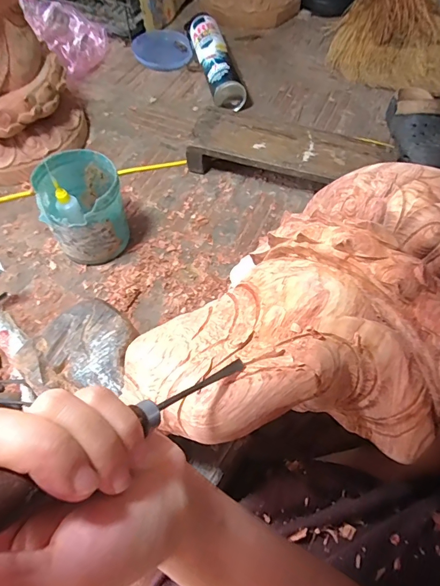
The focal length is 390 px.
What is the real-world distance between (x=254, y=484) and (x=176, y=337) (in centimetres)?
20.8

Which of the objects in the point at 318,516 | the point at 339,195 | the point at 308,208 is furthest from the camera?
the point at 308,208

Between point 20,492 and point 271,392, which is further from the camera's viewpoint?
point 271,392

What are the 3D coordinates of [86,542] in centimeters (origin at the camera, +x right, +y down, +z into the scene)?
(-4.8, 9.0, 14.0)

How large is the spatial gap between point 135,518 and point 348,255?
0.740ft

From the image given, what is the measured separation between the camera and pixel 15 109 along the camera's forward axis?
1.840ft

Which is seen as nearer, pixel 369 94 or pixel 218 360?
pixel 218 360

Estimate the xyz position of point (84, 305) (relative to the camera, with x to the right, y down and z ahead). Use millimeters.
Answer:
(-124, 12, 356)

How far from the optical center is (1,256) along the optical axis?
0.569 m

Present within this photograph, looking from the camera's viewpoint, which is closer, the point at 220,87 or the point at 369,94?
the point at 220,87

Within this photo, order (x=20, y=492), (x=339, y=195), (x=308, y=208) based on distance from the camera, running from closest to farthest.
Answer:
(x=20, y=492) < (x=339, y=195) < (x=308, y=208)

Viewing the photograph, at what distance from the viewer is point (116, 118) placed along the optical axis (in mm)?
731

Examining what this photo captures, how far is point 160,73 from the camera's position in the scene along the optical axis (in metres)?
0.788

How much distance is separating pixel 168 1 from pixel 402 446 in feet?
3.155

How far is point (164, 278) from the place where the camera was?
560 mm

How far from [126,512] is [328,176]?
548mm

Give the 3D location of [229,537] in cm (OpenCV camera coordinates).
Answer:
(0.5, 12.3, 19.5)

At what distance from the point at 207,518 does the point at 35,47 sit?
2.197 feet

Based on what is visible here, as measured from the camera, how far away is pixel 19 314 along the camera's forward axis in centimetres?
52.8

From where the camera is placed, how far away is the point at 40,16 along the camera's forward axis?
0.846 metres

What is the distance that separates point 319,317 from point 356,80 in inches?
27.31

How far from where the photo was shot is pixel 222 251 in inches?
23.22

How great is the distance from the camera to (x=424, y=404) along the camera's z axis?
11.29 inches
